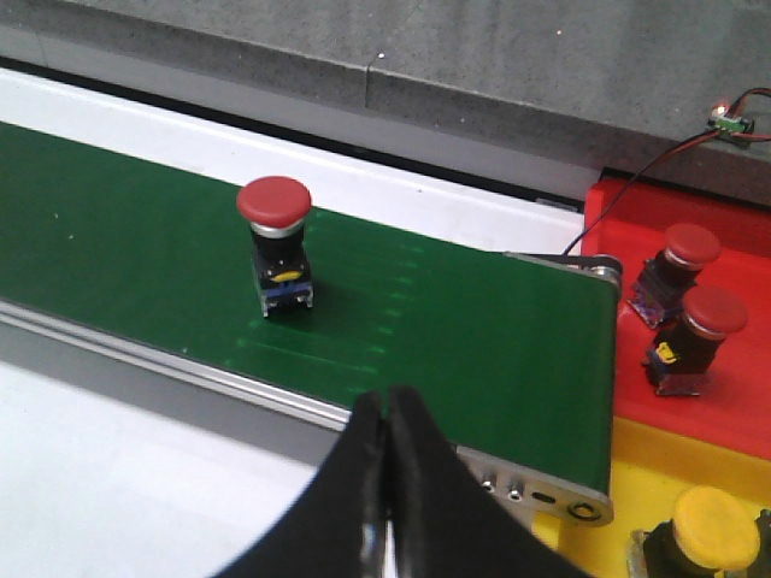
Fingertips to the yellow button at [716, 532], what's the distance? [millimeters] Tell me briefly. roughly 224mm
Work out how far left or right the red tray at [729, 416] is from the claw. [millimeters] Tell me briefly. Maybe 226mm right.
how far do the fingers have to go forward to get to the red tray
[millimeters] Tell me briefly. Something like 244mm.
